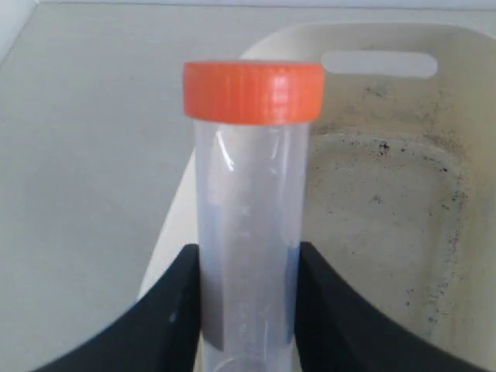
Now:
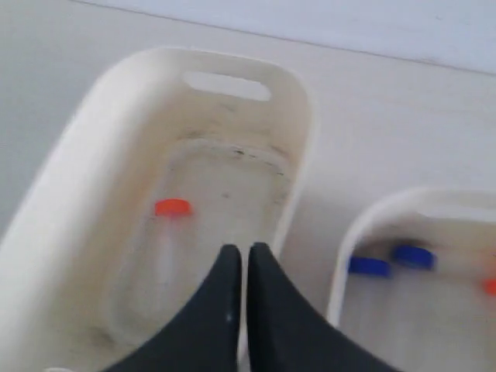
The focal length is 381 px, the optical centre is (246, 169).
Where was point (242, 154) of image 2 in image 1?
[390, 148]
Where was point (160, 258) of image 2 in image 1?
hidden
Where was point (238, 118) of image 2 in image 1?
[387, 103]
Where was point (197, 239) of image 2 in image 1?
[339, 250]
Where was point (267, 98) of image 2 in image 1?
[434, 73]
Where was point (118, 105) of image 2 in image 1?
hidden
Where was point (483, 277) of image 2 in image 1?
out of view
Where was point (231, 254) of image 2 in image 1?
on the gripper
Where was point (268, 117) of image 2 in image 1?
[432, 98]
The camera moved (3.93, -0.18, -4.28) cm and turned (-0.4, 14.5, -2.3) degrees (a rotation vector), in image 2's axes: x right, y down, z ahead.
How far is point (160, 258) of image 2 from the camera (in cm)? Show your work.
Same point in image 1: hidden, so can't triangulate
Depth ~ 36.2 cm
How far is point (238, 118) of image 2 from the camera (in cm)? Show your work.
Same point in image 1: (387, 103)
Lens distortion: small
With the camera's turn undone = (387, 103) rotated by (0.4, -14.5, 2.3) degrees = (287, 108)
Shift in x = 287 - 238 = 49 px
Pixels from centre = 287 - 246 = 41 px
Depth = (focal length * move right - pixels from centre * move ahead) / shift = (381 * 3.93 - 41 * (-4.28)) / 49 = (1497.33 - (-175.48)) / 49 = 1672.81 / 49 = 34.1 cm
